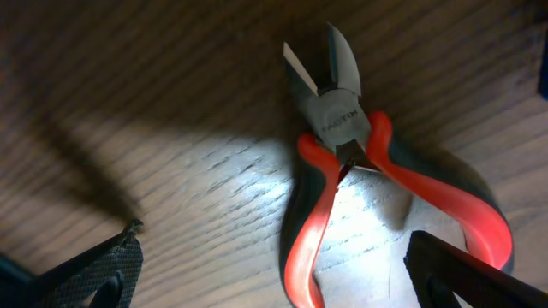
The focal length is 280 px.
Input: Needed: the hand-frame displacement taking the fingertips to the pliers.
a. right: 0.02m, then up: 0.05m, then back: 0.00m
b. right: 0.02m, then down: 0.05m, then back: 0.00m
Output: a
